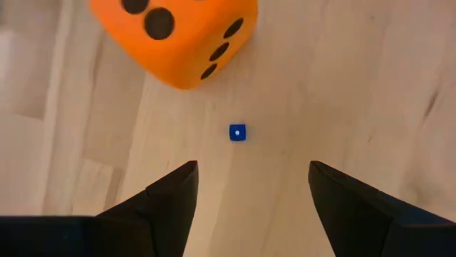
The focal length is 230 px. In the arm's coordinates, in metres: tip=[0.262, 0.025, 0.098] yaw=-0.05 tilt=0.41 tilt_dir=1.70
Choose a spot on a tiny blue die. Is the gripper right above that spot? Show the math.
Tiny blue die: at (237, 133)
Going straight down, the gripper lands at: (250, 158)
Offset right in the picture ~ -0.011 m
Offset up in the picture ~ 0.021 m
Picture right, in the arm's axes = (cos(yaw), sin(yaw)) = (cos(-0.05), sin(-0.05)) = (0.999, -0.050)
Picture up, in the arm's axes = (-sin(yaw), cos(yaw)) = (0.050, 0.999)
Move = offset right * picture right + offset up * picture up = -0.011 * (0.999, -0.050) + 0.021 * (0.050, 0.999) = (-0.010, 0.022) m
Target = tip + move = (0.262, 0.025) + (-0.010, 0.022) = (0.252, 0.047) m
Distance to move = sqrt((-0.010)**2 + 0.022**2) = 0.024 m
Lined up (within 0.02 m)? 0.024 >= 0.02, so no
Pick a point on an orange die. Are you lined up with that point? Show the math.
Orange die: at (178, 36)
Going straight down, the gripper lands at: (250, 158)
Offset right in the picture ~ -0.040 m
Offset up in the picture ~ 0.072 m
Picture right, in the arm's axes = (cos(yaw), sin(yaw)) = (cos(-0.05), sin(-0.05)) = (0.999, -0.050)
Picture up, in the arm's axes = (-sin(yaw), cos(yaw)) = (0.050, 0.999)
Move = offset right * picture right + offset up * picture up = -0.040 * (0.999, -0.050) + 0.072 * (0.050, 0.999) = (-0.036, 0.074) m
Target = tip + move = (0.262, 0.025) + (-0.036, 0.074) = (0.226, 0.099) m
Distance to move = sqrt((-0.036)**2 + 0.074**2) = 0.082 m
Lined up (within 0.02 m)? 0.082 >= 0.02, so no
